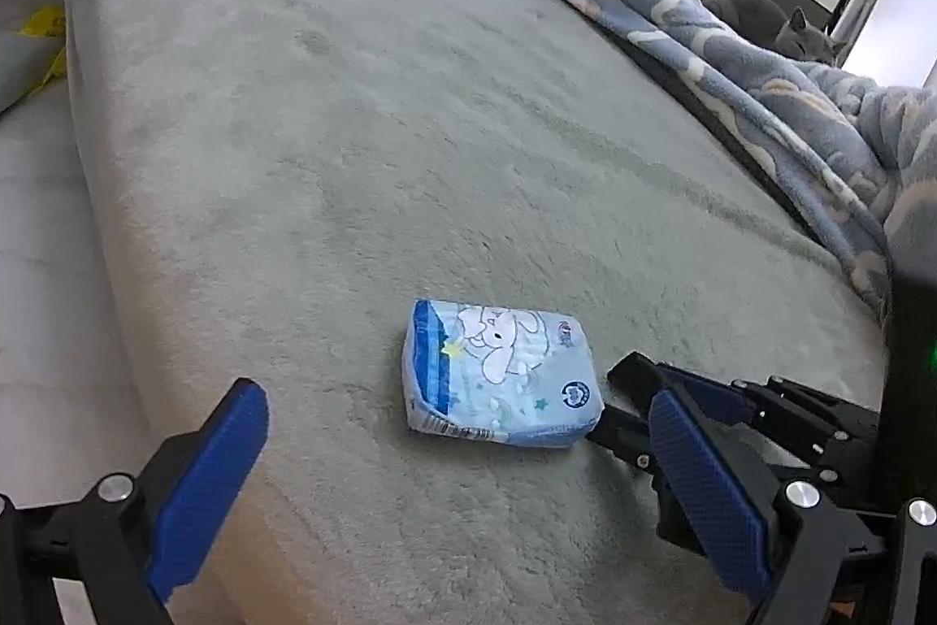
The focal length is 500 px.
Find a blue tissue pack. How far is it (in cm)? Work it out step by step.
Pixel: (497, 375)
Edge pixels: (402, 364), (598, 386)
Apparent span = sqrt((598 - 402)^2 + (386 - 364)^2) = 197 px
Physical span ≈ 7.5 cm
Distance from the camera = focal length * physical span / apparent span = 500 * 7.5 / 197 = 19.0 cm
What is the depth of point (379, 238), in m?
0.237
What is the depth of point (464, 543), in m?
0.152
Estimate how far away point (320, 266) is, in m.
0.218
